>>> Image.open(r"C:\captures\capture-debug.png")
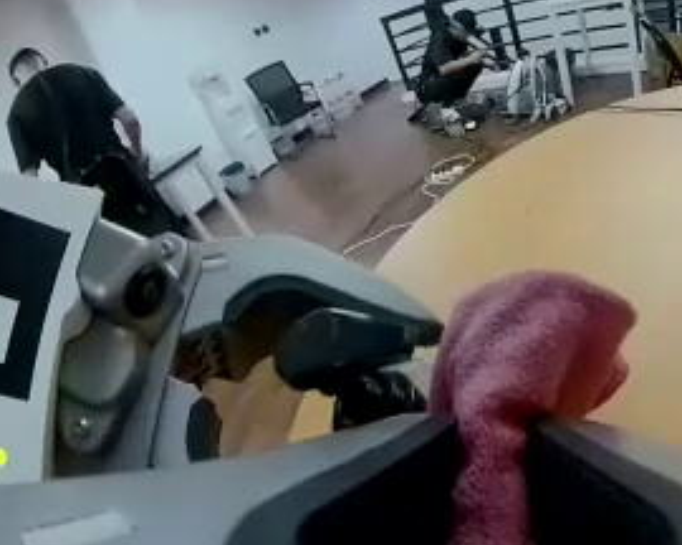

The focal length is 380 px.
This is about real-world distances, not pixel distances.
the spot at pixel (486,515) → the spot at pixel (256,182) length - 13 feet
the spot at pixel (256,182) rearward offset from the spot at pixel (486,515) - 13 feet
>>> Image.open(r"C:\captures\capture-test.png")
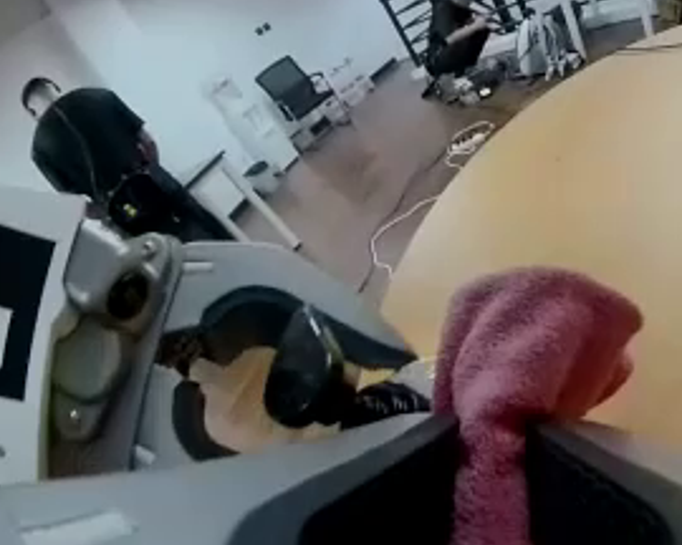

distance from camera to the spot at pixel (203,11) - 12 feet
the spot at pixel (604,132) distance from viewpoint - 1 foot
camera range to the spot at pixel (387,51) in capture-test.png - 15 feet
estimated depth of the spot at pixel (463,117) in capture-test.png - 8 feet
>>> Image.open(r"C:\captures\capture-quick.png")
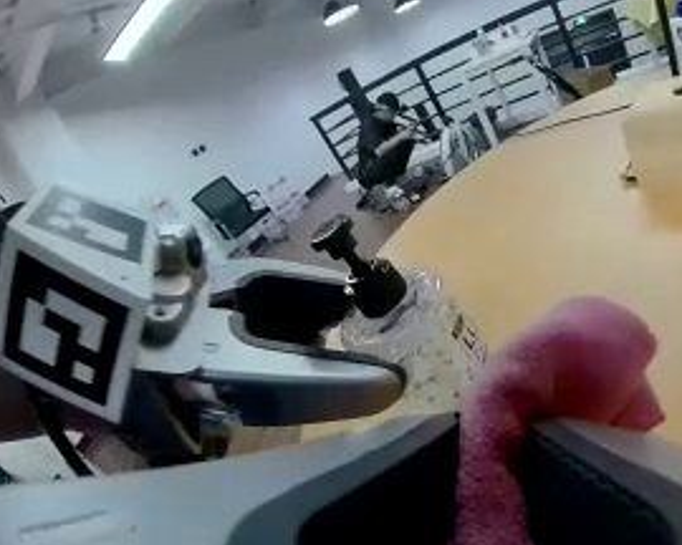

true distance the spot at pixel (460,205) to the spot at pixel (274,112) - 16 feet
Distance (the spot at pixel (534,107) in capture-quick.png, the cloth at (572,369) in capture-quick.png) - 11 feet
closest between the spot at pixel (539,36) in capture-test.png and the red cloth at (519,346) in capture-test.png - The red cloth at (519,346) in capture-test.png
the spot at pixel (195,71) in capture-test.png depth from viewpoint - 12 feet
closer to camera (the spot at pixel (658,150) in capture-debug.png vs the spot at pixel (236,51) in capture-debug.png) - The spot at pixel (658,150) in capture-debug.png
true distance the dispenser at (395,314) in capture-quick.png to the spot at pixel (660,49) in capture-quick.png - 10 feet
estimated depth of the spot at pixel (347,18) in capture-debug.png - 14 feet
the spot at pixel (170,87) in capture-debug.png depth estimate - 12 feet
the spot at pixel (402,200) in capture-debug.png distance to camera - 7 feet
